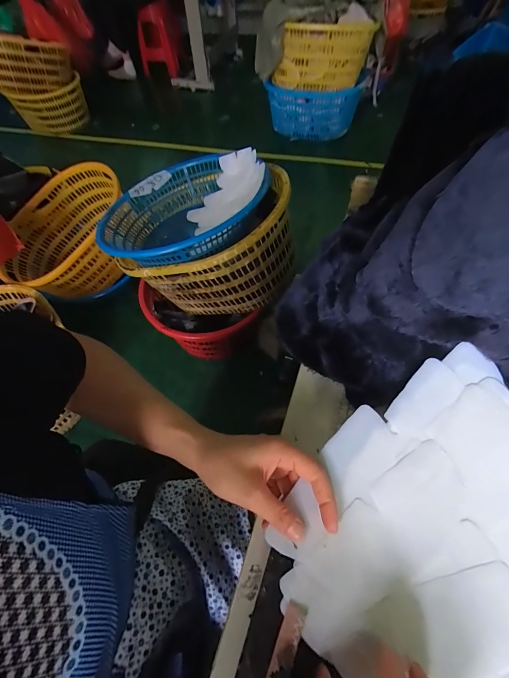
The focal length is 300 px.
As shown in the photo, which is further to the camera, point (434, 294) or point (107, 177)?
point (107, 177)

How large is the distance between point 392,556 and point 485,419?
0.461 feet

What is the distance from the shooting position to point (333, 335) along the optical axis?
36.6 centimetres

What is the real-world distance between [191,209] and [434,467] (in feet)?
3.74

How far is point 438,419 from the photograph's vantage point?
11.02 inches

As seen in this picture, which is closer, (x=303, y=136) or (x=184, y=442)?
(x=184, y=442)

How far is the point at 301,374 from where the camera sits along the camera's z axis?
39.4 centimetres

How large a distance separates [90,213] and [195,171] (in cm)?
81.3

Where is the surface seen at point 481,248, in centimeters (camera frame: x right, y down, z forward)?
(19.0, -7.7, 25.8)

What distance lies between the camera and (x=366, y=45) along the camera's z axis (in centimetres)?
147.8

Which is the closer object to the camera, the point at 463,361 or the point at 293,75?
the point at 463,361

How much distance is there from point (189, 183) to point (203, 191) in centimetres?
6.6

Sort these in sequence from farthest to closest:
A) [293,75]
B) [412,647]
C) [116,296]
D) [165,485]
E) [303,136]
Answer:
[303,136] > [293,75] > [116,296] > [165,485] > [412,647]

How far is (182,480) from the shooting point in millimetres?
477

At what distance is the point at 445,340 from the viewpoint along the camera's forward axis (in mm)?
285

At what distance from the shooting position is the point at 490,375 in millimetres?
268

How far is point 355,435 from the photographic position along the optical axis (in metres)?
0.30

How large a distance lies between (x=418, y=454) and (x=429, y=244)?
0.634 feet

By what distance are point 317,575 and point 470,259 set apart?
0.981ft

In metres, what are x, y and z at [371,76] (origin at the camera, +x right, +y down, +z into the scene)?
(0.761, -1.712, 1.924)

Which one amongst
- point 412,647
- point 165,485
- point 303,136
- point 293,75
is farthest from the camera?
point 303,136

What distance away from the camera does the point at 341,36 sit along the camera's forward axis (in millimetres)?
1453

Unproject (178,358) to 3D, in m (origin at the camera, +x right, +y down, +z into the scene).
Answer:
(-0.319, 0.078, 1.261)
